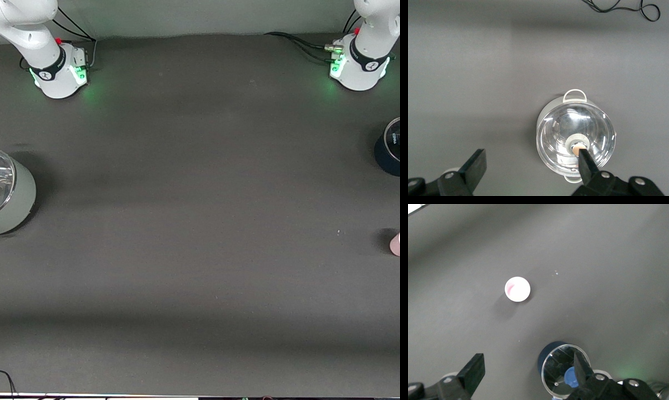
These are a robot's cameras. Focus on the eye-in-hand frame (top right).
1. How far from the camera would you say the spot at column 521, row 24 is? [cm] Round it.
Approximately 56 centimetres
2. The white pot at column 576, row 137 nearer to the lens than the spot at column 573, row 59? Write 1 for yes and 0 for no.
1
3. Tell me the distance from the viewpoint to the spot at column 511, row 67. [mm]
Approximately 582 millimetres
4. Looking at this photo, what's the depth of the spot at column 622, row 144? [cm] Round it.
Approximately 62 centimetres
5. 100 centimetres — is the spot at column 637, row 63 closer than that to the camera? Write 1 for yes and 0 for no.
1
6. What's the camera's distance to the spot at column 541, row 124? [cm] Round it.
Approximately 48 centimetres
